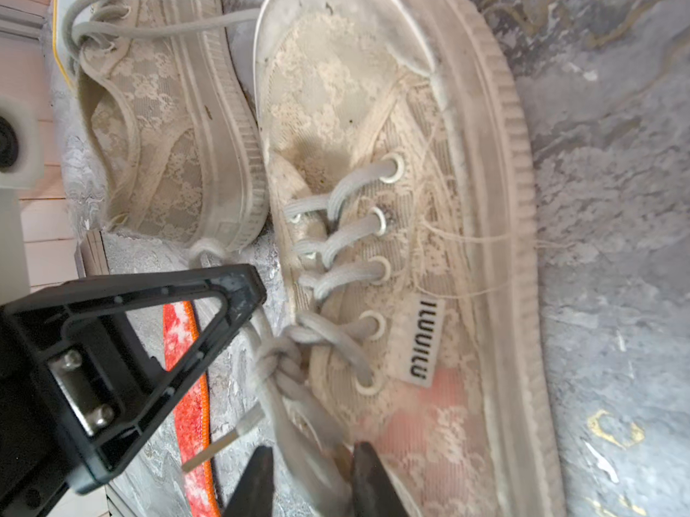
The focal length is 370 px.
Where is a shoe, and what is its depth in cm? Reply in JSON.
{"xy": [167, 117], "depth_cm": 19.9}
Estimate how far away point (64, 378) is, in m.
0.116
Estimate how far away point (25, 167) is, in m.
0.139
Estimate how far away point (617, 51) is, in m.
0.113
